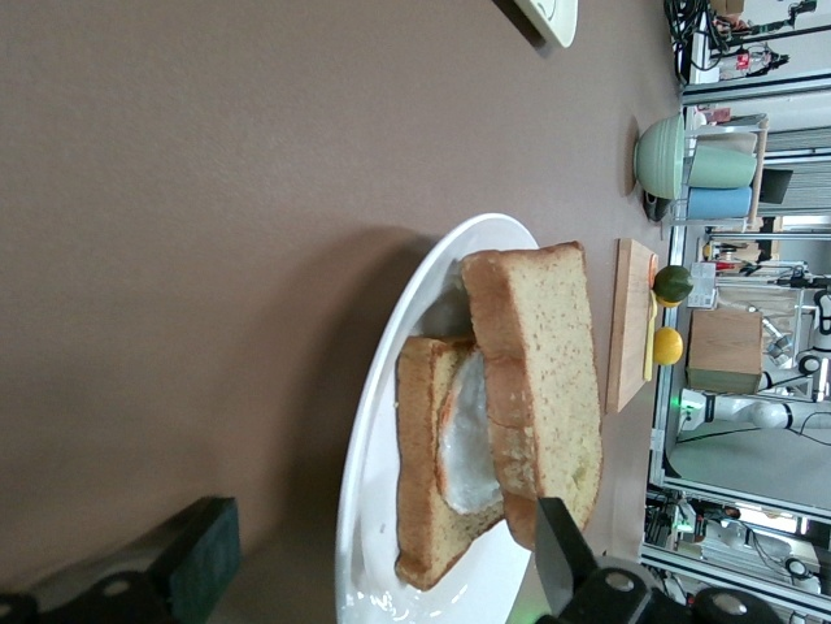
[request] The gripper must shift which way to line up with the plate seen at 477,592, left or right?
[reply] right
[request] Is it a move to the right to line the TCP up with the egg slice seen at 469,486? Yes or no?
[reply] Yes
[request] In the gripper's frame of reference, is the plate seen at 477,592 up or down from the jaws' axis, and how much in inches? A rough figure will do. Number only. Count up as positive.
[reply] -4
[request] Moving forward 1 in along where it's aimed, does the hand stay short of the egg slice seen at 469,486? Yes or no?
[reply] Yes
